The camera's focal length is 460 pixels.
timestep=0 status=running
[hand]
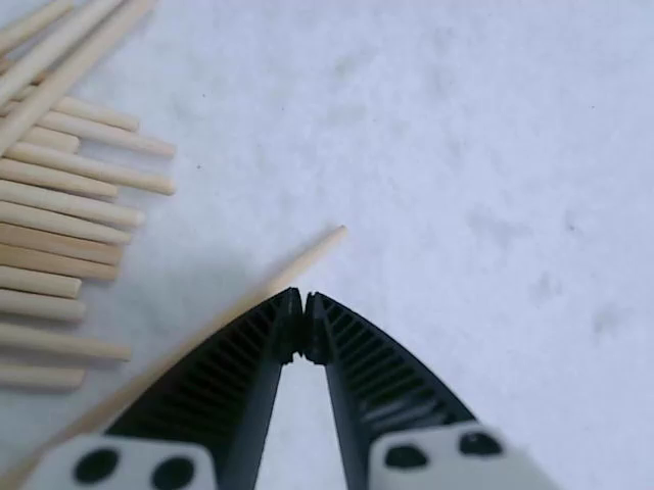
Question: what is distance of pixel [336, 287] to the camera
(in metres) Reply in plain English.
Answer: From the viewpoint of this photo, pixel [336, 287] is 0.149 m away.

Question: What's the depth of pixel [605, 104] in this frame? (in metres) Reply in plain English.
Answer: Relative to the camera, pixel [605, 104] sits at a depth of 0.189 m.

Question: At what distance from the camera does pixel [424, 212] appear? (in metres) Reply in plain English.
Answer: From the lens, pixel [424, 212] is about 0.161 m away.

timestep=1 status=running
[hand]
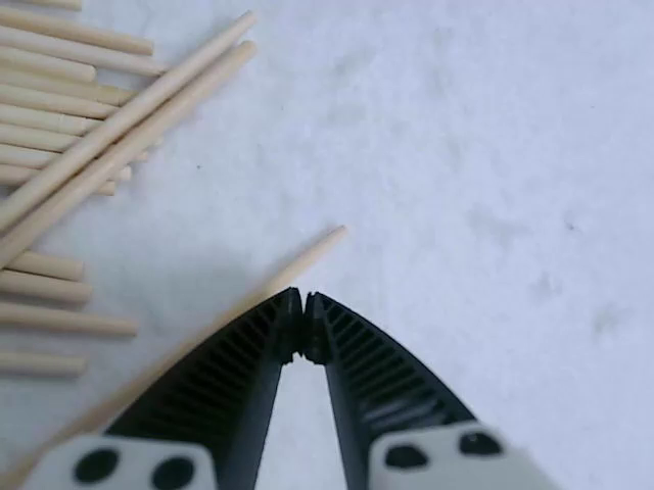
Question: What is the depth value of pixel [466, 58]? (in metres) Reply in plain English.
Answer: The range from the camera to pixel [466, 58] is 0.173 m.

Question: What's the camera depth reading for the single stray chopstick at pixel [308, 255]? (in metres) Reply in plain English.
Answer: The distance from the camera to the single stray chopstick at pixel [308, 255] is 0.145 m.

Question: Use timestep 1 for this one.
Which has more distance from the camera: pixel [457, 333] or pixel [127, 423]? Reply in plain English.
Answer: In terms of distance to the camera, between pixel [127, 423] and pixel [457, 333] the larger belongs to pixel [457, 333].

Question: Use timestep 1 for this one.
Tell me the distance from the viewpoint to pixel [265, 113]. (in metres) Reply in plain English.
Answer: Seen from the camera, pixel [265, 113] lies at a depth of 0.149 m.

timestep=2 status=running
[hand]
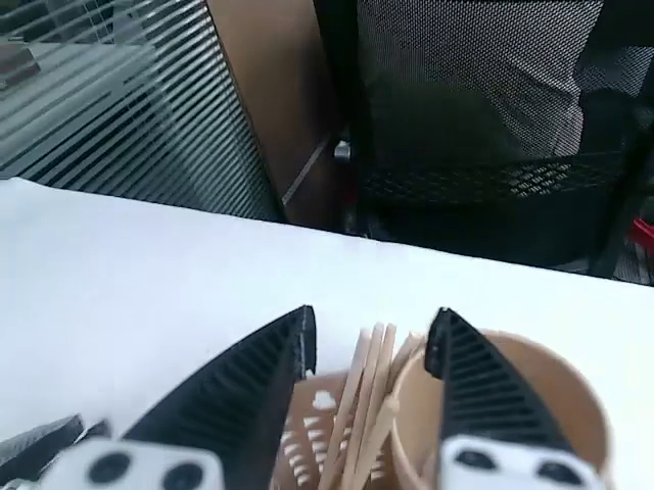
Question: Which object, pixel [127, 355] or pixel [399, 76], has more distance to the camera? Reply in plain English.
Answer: In terms of distance to the camera, between pixel [127, 355] and pixel [399, 76] the larger belongs to pixel [399, 76].

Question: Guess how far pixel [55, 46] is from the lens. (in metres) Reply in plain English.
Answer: Measured from the camera, pixel [55, 46] is 0.748 m away.

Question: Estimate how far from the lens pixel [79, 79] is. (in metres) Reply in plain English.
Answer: Pixel [79, 79] sits 0.782 m from the camera.

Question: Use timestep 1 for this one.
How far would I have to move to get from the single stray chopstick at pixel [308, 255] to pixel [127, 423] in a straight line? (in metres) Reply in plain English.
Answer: Pixel [127, 423] lies at a distance from the single stray chopstick at pixel [308, 255] of about 0.075 m.

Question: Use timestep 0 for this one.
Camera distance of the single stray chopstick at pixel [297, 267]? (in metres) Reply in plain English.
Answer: From the lens, the single stray chopstick at pixel [297, 267] is about 0.144 m away.

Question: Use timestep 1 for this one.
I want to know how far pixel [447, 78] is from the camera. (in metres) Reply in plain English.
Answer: The camera is separated from pixel [447, 78] by 0.170 m.

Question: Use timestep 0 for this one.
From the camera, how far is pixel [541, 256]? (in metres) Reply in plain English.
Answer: The camera is separated from pixel [541, 256] by 0.172 m.

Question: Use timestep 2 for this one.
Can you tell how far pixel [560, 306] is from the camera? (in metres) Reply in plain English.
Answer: Along the camera's viewing axis, pixel [560, 306] is 0.398 m out.

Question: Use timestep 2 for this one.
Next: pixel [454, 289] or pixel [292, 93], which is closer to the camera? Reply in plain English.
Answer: Of pixel [454, 289] and pixel [292, 93], nearest the camera position is pixel [454, 289].

